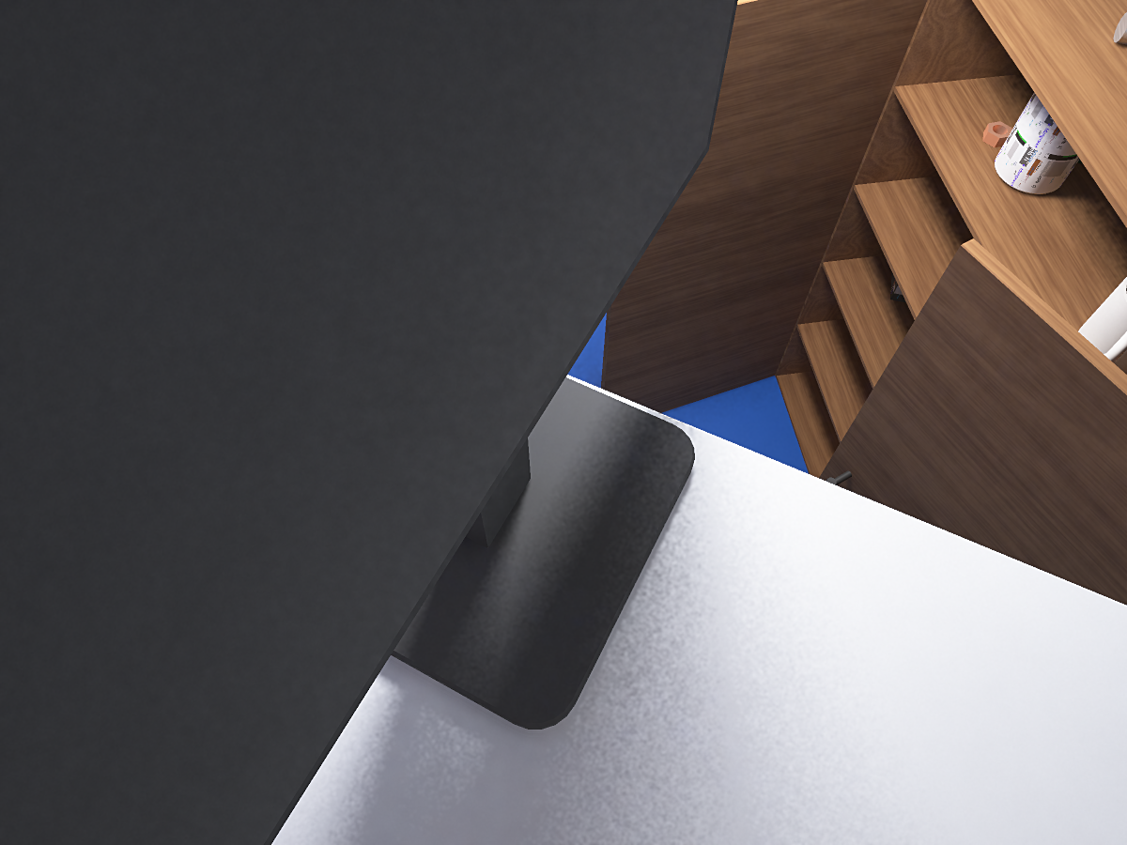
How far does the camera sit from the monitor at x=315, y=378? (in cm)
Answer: 22.5cm.
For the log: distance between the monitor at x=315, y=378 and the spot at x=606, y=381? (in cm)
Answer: 110.0cm.
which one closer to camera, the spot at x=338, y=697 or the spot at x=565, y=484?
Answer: The spot at x=338, y=697.
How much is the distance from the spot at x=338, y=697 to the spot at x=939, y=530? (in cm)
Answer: 38.6cm.
